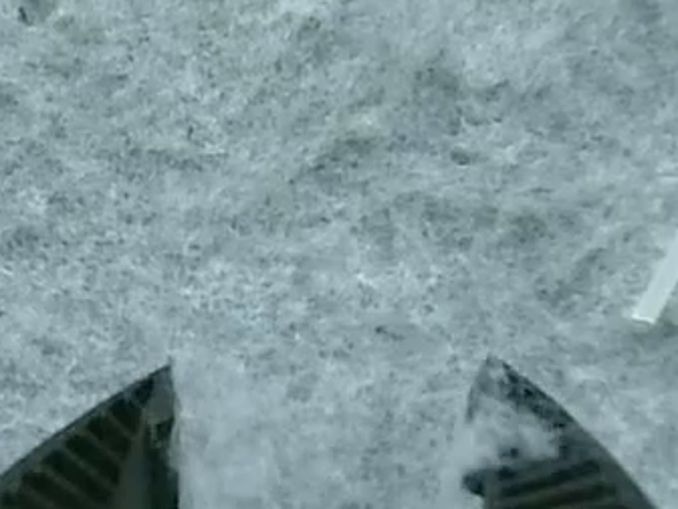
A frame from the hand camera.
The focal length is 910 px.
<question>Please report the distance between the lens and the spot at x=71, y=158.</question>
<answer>That's 5.1 in.</answer>
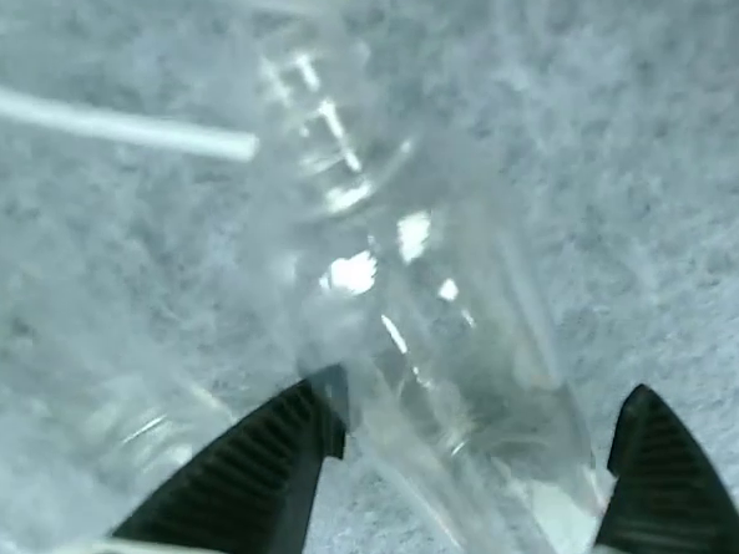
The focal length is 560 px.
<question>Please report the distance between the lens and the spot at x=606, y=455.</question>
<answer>That's 5.9 in.</answer>
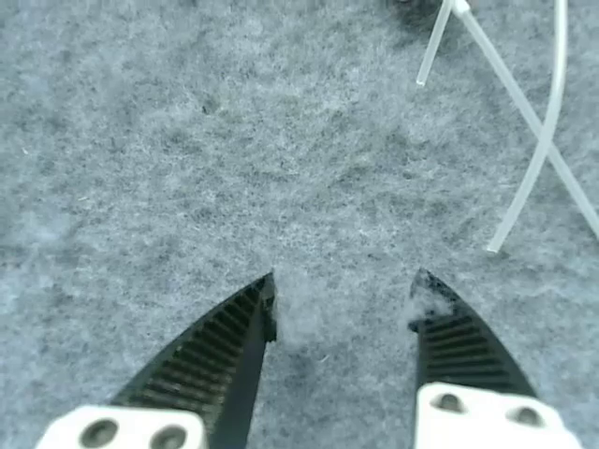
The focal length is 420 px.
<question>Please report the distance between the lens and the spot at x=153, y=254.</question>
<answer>That's 5.3 in.</answer>
